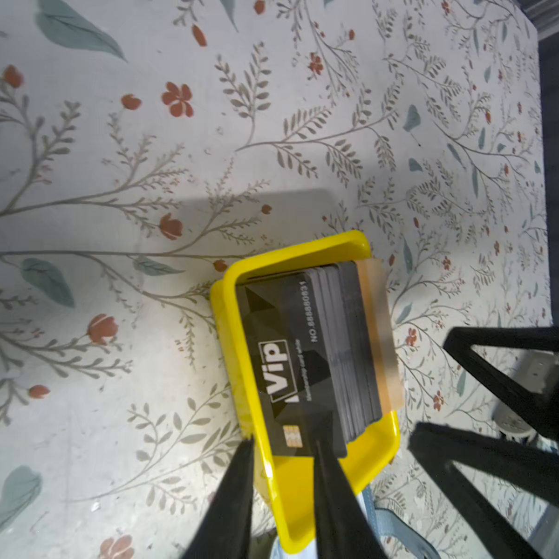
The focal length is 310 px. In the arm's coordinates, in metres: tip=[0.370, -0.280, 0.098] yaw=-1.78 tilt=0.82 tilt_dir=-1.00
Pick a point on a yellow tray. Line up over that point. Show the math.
Yellow tray: at (293, 513)
Where the gripper would land: (187, 398)
Error right in the image ~ 0.037 m
Error up in the image ~ -0.047 m
Image right, in the arm's axes = (cos(yaw), sin(yaw)) = (cos(-1.78), sin(-1.78)) = (-0.208, -0.978)
Image up, in the arm's axes = (-sin(yaw), cos(yaw)) = (0.978, -0.208)
Move = error right * image right + error up * image up = 0.037 * (-0.208, -0.978) + (-0.047) * (0.978, -0.208) = (-0.054, -0.026) m
Goal = tip + move = (0.370, -0.280) + (-0.054, -0.026) = (0.316, -0.306) m
Length of the move = sqrt((-0.054)**2 + (-0.026)**2) = 0.060 m
Lined up before the move (within 0.02 m)? 0.060 >= 0.02, so no
